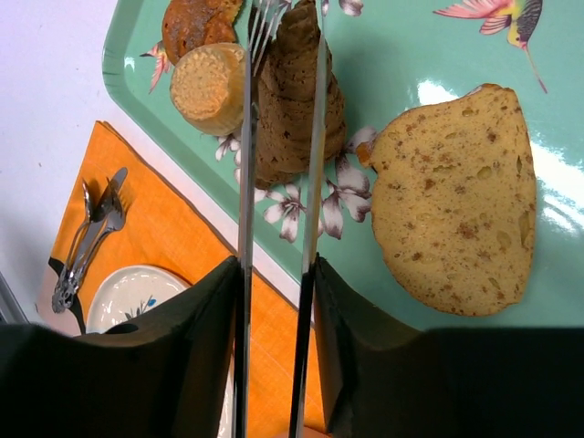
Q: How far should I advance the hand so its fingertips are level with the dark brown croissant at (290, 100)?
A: Around 0.080m forward.
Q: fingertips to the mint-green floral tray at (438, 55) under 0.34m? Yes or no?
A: Yes.
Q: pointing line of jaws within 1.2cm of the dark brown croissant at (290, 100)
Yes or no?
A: No.
